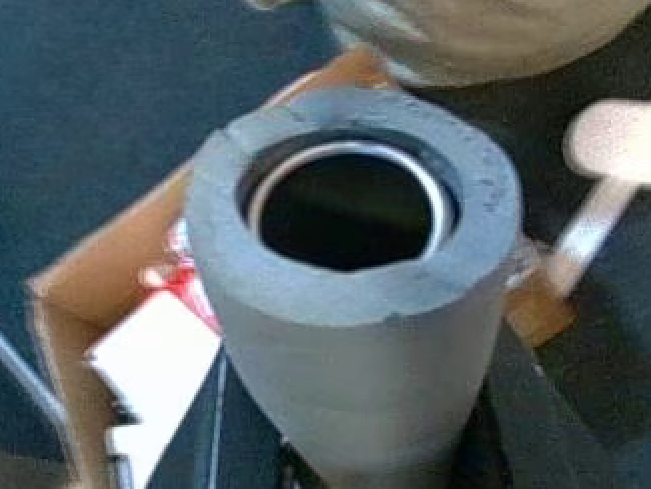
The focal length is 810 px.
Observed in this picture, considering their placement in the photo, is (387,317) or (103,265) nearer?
(387,317)

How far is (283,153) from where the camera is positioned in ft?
0.234

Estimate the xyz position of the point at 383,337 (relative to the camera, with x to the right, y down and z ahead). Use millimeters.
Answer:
(4, 7, 61)

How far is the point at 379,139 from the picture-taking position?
7.2 cm

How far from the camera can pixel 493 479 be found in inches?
2.91

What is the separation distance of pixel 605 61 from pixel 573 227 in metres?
0.202

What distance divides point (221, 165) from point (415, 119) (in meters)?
0.019

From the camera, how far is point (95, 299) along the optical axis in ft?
3.076

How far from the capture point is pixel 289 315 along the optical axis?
2.40 inches

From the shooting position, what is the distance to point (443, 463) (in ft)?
0.259

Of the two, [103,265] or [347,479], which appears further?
[103,265]

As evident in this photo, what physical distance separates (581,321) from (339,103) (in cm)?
81.1

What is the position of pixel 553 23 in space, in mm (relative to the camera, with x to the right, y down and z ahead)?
(228, -223, 806)

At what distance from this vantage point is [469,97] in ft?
3.197

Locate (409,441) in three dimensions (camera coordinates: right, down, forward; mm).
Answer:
(7, 17, 72)

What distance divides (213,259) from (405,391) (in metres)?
0.019

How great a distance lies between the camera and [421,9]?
0.818m

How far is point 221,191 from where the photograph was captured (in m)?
0.068

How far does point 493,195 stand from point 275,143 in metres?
0.020

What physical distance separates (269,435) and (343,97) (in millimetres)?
32
